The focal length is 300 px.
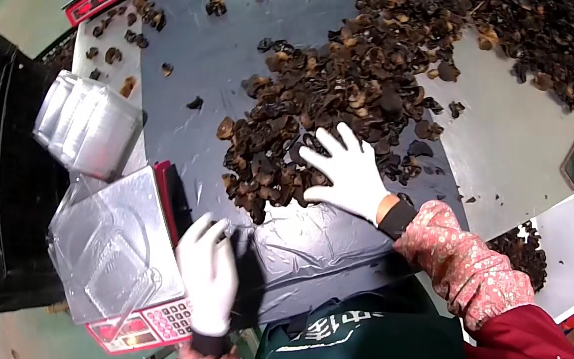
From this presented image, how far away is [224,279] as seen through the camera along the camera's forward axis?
0.37 metres

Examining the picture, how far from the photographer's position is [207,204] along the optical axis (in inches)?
21.77

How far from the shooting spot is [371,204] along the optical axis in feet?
1.44

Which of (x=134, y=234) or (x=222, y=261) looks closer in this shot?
(x=222, y=261)

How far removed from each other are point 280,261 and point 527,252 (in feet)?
3.06

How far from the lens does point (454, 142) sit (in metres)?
0.52

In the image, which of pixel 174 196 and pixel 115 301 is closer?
pixel 115 301

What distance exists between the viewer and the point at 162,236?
443 mm

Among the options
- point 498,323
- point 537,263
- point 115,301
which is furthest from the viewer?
point 537,263

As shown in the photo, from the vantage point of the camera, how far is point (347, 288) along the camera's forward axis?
496mm

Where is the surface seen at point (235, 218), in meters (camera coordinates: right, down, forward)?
(-0.094, 0.069, 0.539)

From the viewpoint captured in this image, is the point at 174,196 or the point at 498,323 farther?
the point at 174,196

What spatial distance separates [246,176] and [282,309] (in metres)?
0.25

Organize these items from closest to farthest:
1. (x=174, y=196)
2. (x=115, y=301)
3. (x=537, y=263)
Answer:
(x=115, y=301) → (x=174, y=196) → (x=537, y=263)

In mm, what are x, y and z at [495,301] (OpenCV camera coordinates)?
(239, 142, 269)

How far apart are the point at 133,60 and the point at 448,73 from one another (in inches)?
28.80

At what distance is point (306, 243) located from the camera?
0.51m

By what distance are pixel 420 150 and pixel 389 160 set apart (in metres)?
0.07

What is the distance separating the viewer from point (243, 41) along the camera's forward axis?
0.61 meters

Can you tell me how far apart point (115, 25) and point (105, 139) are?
432 millimetres

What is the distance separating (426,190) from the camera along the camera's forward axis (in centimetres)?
50.3

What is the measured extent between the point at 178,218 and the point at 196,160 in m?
0.12

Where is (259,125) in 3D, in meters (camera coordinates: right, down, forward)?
(-0.050, -0.098, 0.543)
